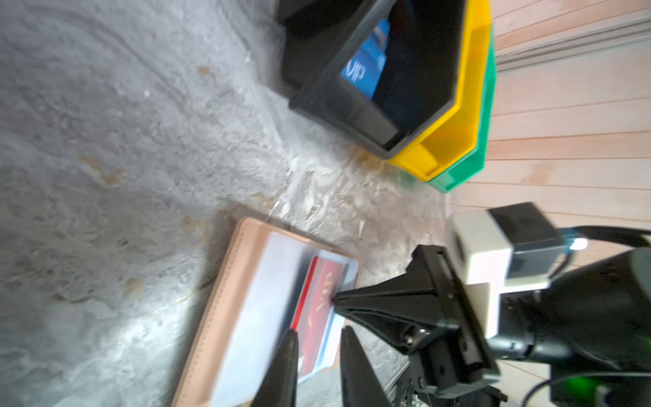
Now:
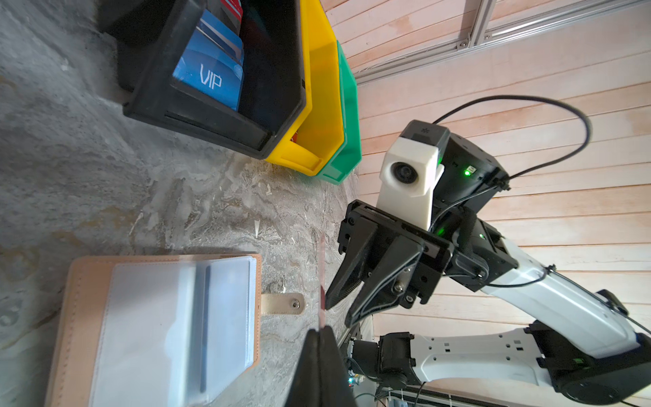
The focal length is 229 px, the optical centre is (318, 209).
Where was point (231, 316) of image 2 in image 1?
[330, 315]
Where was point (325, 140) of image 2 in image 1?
[451, 143]
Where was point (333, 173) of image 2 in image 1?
[445, 181]
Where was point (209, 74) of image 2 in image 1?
[355, 65]
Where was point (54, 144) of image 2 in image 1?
[231, 130]
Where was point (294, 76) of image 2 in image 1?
[447, 69]
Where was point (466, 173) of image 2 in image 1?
moved
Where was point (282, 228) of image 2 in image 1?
[382, 232]
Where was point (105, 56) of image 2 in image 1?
[276, 48]
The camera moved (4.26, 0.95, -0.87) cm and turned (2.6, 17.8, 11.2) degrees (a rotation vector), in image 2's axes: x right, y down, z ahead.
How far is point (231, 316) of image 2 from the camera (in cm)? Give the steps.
Match in image 1: (330, 315)
Lens distortion: small, but non-square pixels can throw off triangulation
Depth by eye ≈ 19.7 cm
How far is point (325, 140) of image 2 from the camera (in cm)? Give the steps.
Match in image 1: (451, 143)
Lens distortion: small
Corrected for the turn = (451, 143) rotated by (-2.6, -17.8, -11.2) degrees = (356, 145)
Disparity in x = 356 - 325 = 31 px
Pixels from centre = 356 - 318 = 38 px
Depth = (focal length · move right - pixels from centre · move ahead) / disparity = (229 · 4.26 - 38 · (-0.87)) / 31 = (975.54 - (-33.06)) / 31 = 1008.6 / 31 = 32.5 cm
